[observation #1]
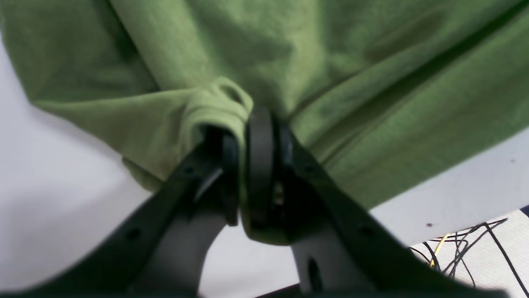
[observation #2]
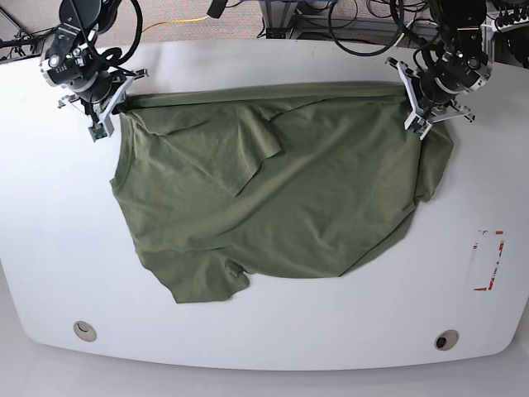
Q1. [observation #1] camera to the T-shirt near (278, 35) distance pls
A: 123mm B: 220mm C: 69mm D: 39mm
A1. A

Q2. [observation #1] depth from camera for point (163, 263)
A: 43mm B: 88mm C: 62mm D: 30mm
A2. C

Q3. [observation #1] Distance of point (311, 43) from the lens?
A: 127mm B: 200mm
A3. A

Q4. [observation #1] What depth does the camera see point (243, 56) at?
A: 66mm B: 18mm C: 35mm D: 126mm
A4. D

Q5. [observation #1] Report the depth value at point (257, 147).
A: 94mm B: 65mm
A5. A

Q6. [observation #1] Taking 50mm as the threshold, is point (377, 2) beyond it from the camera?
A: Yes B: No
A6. A

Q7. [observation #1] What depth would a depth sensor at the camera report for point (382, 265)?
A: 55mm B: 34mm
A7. A

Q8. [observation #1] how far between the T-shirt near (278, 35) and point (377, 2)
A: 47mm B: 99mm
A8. A

